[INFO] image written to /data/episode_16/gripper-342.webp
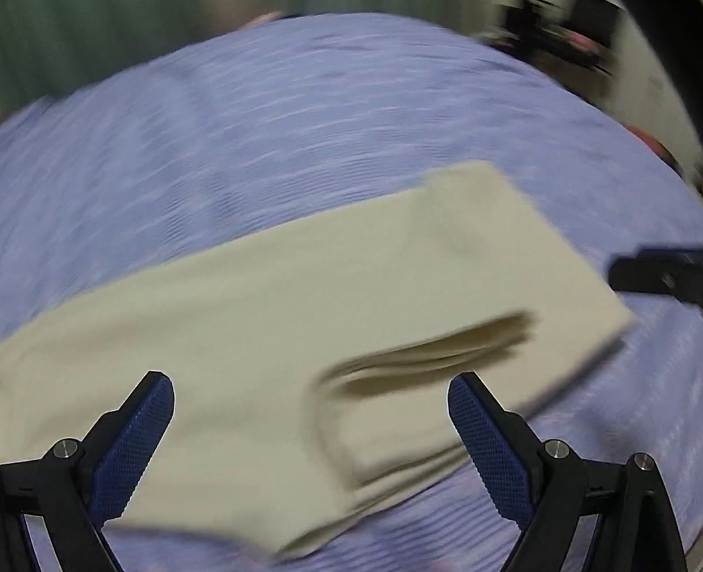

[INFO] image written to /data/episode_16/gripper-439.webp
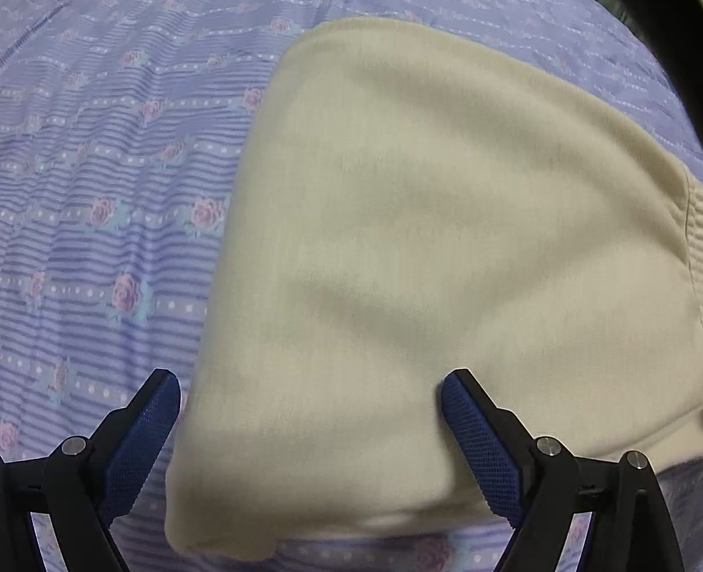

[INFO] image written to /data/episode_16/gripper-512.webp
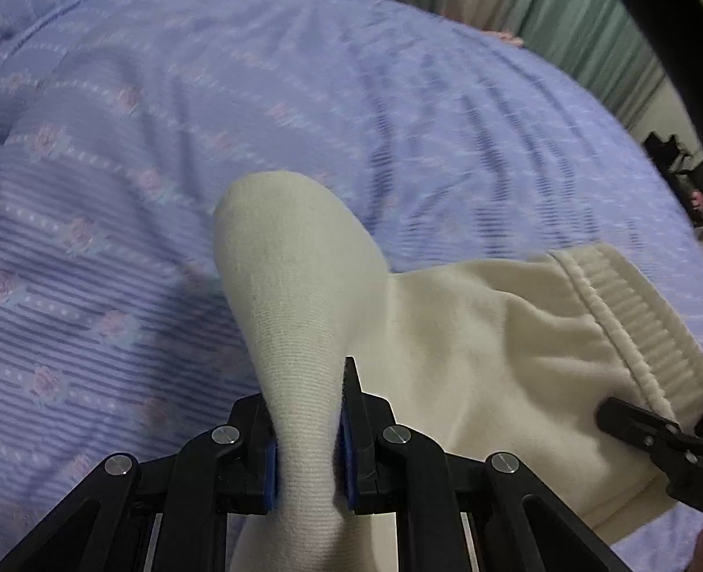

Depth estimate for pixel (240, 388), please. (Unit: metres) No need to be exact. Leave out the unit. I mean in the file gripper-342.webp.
0.25

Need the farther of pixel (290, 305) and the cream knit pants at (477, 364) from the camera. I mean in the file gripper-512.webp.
cream knit pants at (477, 364)

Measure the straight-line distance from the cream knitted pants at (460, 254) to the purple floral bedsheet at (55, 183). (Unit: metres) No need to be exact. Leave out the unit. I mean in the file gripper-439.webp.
0.26

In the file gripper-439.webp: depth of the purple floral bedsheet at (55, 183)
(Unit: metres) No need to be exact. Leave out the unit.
0.18

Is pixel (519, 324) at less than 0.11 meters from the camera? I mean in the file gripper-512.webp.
no

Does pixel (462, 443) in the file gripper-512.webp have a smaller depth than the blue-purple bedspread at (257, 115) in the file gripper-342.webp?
yes

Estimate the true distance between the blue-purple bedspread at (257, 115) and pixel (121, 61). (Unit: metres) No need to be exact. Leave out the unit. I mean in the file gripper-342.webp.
1.74

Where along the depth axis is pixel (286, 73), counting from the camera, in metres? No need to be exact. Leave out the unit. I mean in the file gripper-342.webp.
0.61

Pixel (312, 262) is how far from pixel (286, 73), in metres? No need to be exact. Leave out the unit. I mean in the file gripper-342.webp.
0.51

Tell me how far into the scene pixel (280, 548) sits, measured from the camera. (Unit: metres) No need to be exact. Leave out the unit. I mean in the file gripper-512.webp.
0.07

